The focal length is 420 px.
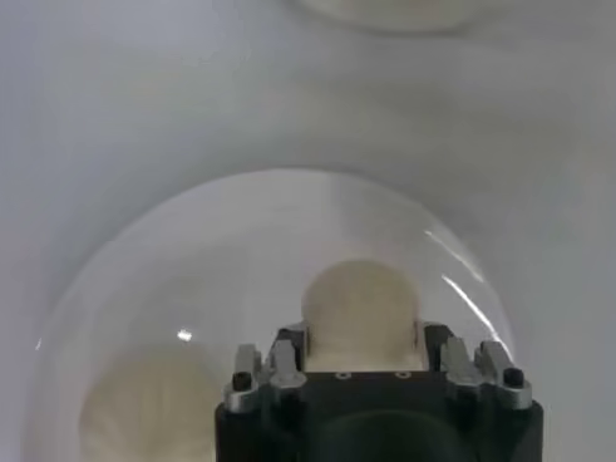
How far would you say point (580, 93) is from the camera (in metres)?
0.329

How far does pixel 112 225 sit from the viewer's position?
289 mm

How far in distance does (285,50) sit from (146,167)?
12.7 cm

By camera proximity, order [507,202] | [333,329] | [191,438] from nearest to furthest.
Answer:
[333,329], [191,438], [507,202]

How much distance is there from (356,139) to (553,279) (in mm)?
200

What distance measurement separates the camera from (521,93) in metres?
0.322

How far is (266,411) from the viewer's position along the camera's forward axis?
0.146 metres

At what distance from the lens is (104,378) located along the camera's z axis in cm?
28.1

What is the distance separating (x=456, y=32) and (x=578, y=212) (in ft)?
0.589

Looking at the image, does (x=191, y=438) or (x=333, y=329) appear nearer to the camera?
(x=333, y=329)

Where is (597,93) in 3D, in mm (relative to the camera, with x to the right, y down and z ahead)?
(245, -116, 330)

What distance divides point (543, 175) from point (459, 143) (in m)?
0.079

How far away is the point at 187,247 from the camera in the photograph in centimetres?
28.8

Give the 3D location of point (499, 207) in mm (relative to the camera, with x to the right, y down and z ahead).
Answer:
(154, -19, 321)

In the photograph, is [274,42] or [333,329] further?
[274,42]

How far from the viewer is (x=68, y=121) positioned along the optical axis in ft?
0.940

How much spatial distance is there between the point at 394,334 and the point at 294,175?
0.129 meters

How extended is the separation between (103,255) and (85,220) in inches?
1.14

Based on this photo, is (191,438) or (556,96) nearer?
(191,438)

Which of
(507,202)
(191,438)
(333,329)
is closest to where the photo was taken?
(333,329)

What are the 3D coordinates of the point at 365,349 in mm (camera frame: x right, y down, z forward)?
(31, 63, 217)

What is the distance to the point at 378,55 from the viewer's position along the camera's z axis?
30.9 cm

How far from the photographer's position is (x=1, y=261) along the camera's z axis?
28.2cm
